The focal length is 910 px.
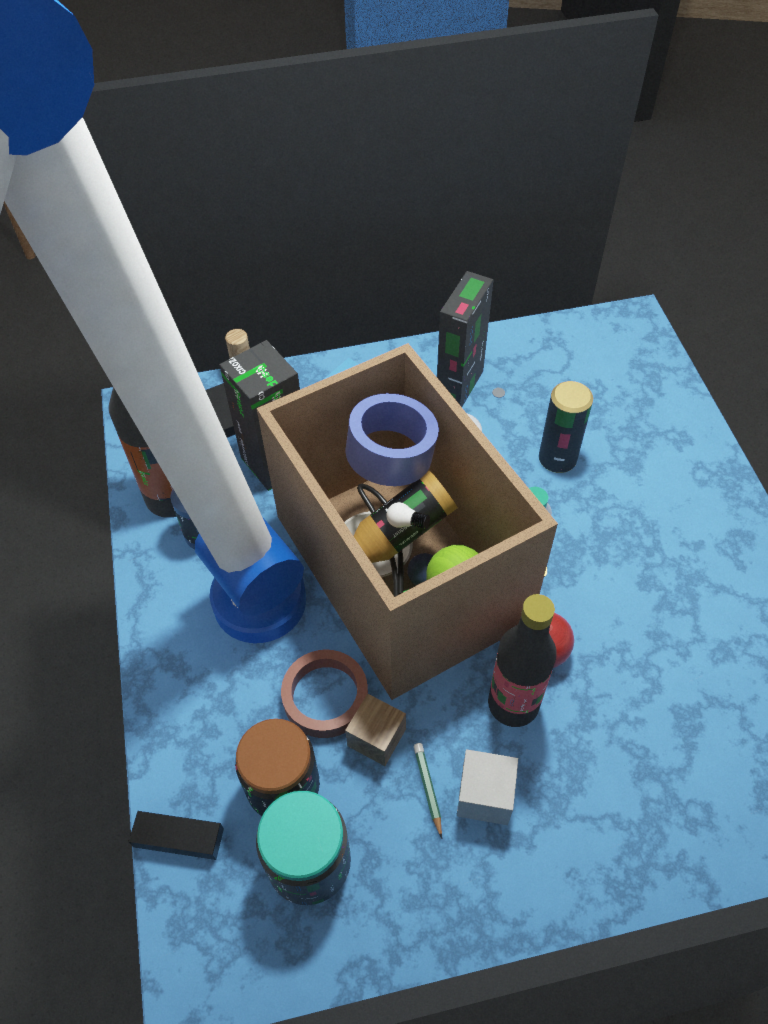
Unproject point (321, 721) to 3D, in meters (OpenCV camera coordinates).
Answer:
(-0.070, 0.236, 1.029)

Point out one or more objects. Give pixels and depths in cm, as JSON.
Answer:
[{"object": "block", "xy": [376, 729], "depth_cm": 99.7}]

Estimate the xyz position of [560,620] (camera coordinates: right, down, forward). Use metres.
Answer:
(0.205, 0.126, 1.059)

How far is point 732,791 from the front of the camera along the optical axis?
100.3 centimetres

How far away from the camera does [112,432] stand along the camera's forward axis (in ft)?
4.271

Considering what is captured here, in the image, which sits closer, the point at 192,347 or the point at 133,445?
the point at 133,445

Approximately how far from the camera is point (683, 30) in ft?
11.392

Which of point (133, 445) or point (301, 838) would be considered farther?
point (133, 445)

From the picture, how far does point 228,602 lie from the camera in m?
1.104

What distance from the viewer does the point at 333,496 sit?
1228 millimetres

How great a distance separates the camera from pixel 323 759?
3.377 feet

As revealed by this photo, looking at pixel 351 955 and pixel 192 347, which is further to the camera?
pixel 192 347

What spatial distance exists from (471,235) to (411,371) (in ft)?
1.808

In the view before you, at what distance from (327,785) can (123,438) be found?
1.540 feet

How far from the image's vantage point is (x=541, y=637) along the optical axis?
2.935ft

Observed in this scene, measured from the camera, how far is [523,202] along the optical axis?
150.6 centimetres

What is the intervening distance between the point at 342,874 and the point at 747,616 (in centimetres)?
58.0

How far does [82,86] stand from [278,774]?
64.6 cm
